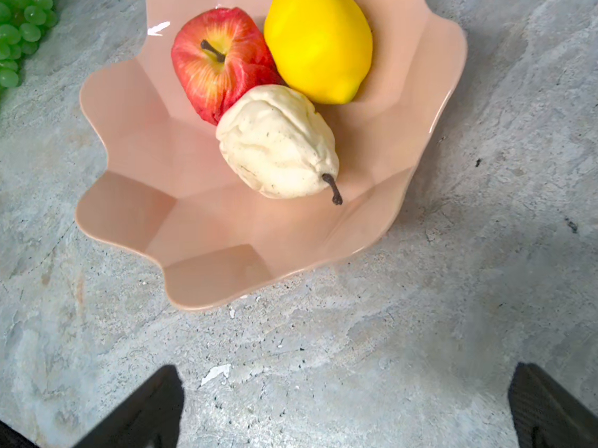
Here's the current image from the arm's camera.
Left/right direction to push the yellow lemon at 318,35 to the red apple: left.
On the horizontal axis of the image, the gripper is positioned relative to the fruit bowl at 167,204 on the right.
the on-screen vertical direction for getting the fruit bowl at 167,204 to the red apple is up
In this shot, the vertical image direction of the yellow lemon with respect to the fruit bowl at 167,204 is up.
